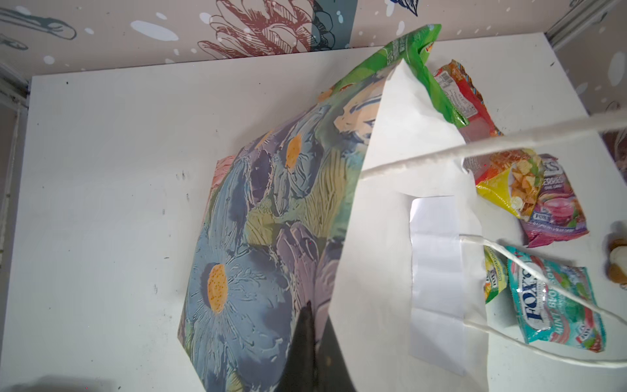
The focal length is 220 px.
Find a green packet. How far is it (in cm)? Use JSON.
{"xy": [410, 48], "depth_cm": 27.7}
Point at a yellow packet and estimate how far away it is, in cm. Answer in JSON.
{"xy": [510, 183], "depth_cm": 38.4}
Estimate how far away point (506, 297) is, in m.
0.375
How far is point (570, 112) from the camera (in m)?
0.498
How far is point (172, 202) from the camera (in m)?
0.355
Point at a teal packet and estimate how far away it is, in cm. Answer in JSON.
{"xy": [554, 319], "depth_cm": 33.7}
